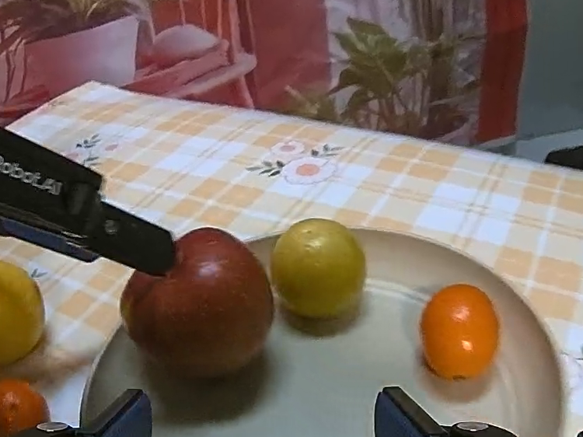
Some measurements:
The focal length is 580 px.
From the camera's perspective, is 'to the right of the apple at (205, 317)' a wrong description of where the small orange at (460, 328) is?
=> No.
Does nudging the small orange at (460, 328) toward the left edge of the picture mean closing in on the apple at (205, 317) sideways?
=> Yes.
